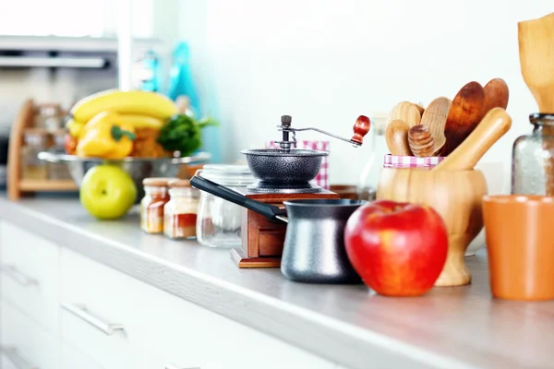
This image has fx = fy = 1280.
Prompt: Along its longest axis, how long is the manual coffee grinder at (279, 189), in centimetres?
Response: Approx. 24.0 centimetres.

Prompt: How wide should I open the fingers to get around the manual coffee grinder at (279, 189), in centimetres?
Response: Approx. 13.1 centimetres.

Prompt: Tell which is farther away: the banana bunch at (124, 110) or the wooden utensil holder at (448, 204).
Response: The banana bunch.

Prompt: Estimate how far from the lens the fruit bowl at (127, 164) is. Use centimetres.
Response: Approx. 213.8 centimetres.

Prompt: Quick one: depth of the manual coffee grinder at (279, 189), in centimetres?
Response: Approx. 159.7 centimetres.

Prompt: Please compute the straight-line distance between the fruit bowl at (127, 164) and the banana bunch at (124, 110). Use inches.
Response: Approx. 4.7 inches.

